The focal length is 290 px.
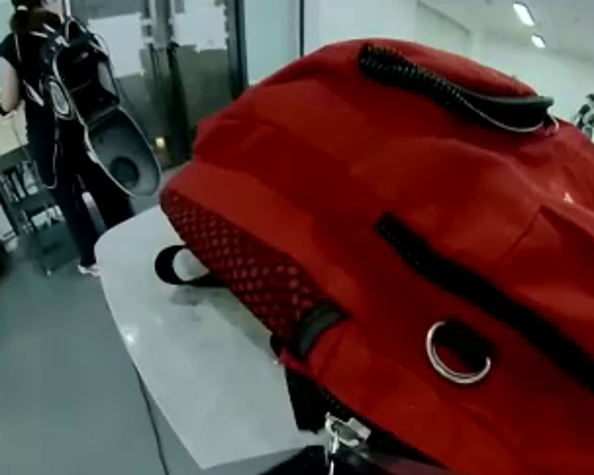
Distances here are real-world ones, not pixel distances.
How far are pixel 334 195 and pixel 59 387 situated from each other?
140.2 cm

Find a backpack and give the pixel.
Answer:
[49, 79]

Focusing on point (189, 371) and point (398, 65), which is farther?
point (189, 371)

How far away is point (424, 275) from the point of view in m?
0.116

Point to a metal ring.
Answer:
(457, 354)

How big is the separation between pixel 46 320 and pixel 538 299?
5.985 ft

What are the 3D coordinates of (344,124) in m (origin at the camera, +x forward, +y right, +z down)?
(0.128, 0.020, -0.049)

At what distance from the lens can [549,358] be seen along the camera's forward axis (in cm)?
8.9

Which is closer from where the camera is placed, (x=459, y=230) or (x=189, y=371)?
(x=459, y=230)

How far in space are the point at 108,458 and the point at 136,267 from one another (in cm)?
97.7

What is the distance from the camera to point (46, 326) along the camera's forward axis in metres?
1.206

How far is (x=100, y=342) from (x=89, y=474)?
56.6cm

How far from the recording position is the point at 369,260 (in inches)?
4.98

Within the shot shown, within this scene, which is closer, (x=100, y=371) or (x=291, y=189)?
(x=291, y=189)

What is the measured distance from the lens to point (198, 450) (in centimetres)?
10.6

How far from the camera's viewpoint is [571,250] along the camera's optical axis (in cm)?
9.3

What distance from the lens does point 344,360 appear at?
0.106 meters

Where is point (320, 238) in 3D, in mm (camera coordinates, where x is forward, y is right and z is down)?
(133, 10, 0)

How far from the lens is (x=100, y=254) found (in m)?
0.240
